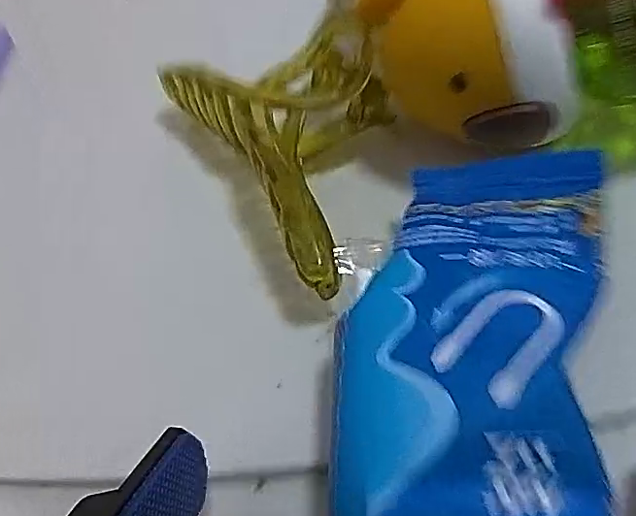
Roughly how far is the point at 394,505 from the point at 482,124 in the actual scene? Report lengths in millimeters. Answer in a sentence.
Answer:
From the point at 394,505 to the point at 482,124 it is 91 millimeters.
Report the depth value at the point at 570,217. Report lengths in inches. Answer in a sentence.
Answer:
The estimated depth of the point at 570,217 from the camera is 4.4 inches.
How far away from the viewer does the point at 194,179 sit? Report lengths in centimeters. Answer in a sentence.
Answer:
Seen from the camera, the point at 194,179 lies at a depth of 17.5 centimeters.
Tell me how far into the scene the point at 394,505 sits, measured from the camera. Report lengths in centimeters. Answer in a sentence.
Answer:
From the viewpoint of this photo, the point at 394,505 is 9.0 centimeters away.
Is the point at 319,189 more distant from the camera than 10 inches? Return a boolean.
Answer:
false
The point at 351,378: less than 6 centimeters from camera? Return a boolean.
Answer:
false
